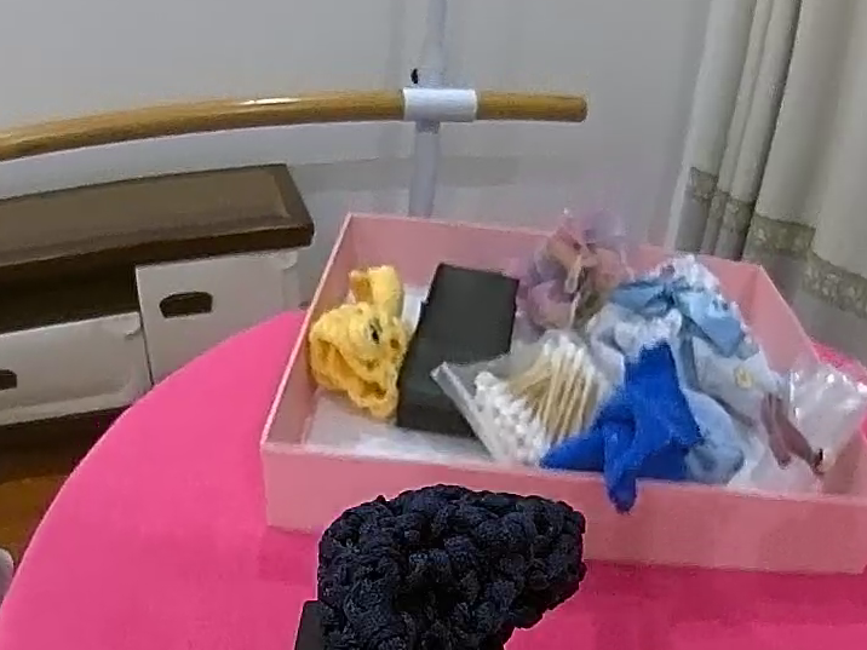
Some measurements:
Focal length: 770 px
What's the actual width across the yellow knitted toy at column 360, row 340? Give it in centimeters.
approximately 5.5 cm
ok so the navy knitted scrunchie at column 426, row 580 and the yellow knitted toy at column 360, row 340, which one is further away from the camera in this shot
the yellow knitted toy
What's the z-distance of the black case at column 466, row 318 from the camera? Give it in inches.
approximately 18.2 in
